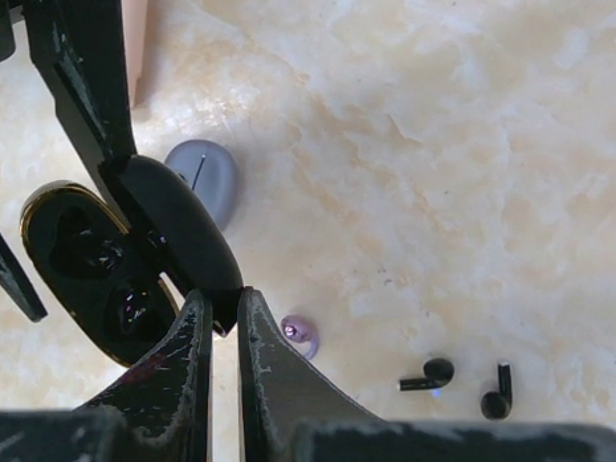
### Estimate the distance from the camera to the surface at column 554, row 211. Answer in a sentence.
It's roughly 331 millimeters from the lens.

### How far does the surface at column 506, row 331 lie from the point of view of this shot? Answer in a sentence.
I'd estimate 325 millimeters.

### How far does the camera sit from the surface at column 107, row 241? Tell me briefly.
Depth: 147 millimeters.

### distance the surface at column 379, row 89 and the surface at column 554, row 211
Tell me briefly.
Somewhere around 121 millimeters.

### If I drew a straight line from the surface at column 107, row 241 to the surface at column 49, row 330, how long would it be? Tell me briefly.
Roughly 245 millimeters.

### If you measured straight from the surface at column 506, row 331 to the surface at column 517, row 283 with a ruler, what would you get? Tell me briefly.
Around 27 millimeters.

